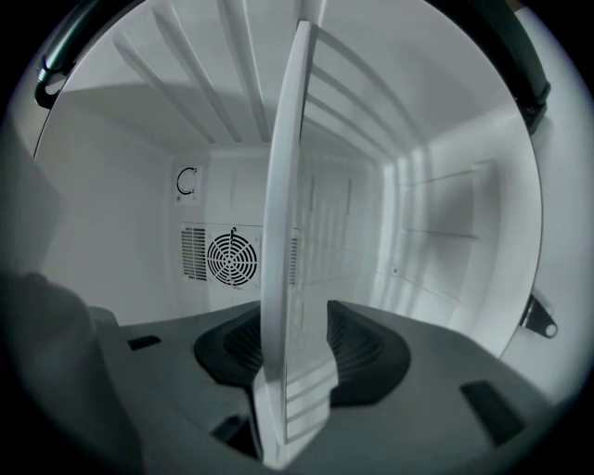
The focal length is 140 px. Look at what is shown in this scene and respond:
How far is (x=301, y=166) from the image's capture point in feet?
0.649

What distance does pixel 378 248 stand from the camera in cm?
22.2

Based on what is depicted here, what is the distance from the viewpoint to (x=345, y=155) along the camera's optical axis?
19.2 cm

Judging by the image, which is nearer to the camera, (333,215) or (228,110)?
(228,110)

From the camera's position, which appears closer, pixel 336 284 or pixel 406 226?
pixel 406 226

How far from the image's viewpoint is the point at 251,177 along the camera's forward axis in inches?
7.71

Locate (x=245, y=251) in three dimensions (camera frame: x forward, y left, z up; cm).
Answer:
(20.1, 8.3, -2.6)

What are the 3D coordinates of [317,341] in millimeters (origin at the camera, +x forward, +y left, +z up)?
(229, -32, -205)

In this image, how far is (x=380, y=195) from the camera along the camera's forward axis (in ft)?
0.696

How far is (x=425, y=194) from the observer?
139 millimetres

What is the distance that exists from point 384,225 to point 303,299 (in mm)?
183

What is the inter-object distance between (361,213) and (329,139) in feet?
0.397

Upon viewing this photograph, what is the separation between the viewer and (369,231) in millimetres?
219

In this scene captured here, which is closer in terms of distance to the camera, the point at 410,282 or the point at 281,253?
the point at 281,253

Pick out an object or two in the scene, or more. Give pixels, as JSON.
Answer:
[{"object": "shelf", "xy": [284, 232]}]

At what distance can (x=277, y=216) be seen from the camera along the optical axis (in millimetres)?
60

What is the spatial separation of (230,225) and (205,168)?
0.343ft

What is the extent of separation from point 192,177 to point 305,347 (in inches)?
14.36
